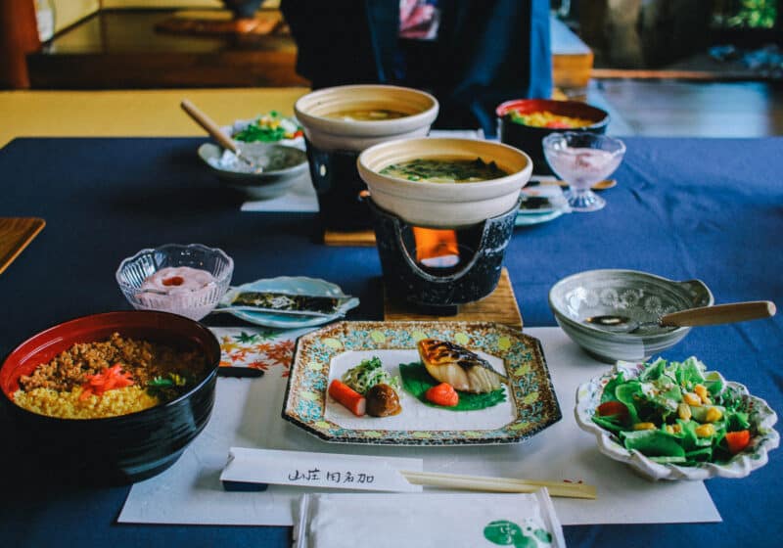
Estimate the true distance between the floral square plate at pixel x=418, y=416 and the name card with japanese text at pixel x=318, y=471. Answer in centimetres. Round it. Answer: Roughly 10 cm.
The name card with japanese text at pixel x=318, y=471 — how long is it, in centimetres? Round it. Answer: Roughly 13 cm.
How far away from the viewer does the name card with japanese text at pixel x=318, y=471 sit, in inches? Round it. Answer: Roughly 30 in.
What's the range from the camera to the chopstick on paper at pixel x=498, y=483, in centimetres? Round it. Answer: Roughly 76 cm.
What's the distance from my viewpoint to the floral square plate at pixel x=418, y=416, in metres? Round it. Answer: Roughly 0.82 m.
